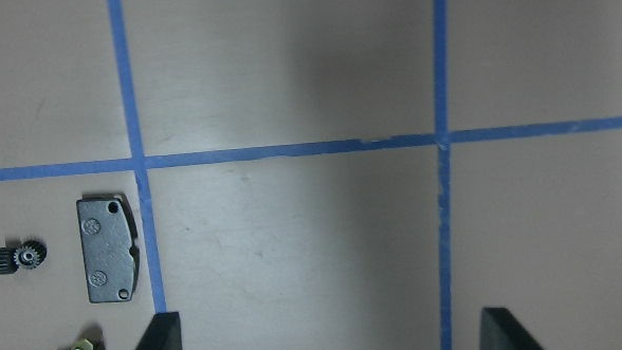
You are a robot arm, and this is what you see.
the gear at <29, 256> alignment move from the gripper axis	23cm to the left and 6cm down
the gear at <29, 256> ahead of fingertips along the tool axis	23cm
